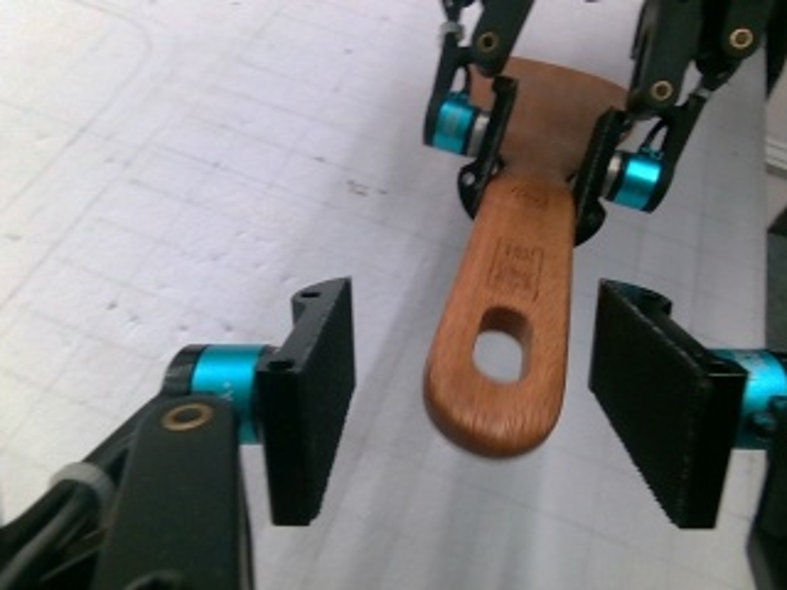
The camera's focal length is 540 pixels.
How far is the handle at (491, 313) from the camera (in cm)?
9.4
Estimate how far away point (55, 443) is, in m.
0.153
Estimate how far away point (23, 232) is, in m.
0.185
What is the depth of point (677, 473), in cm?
7.5
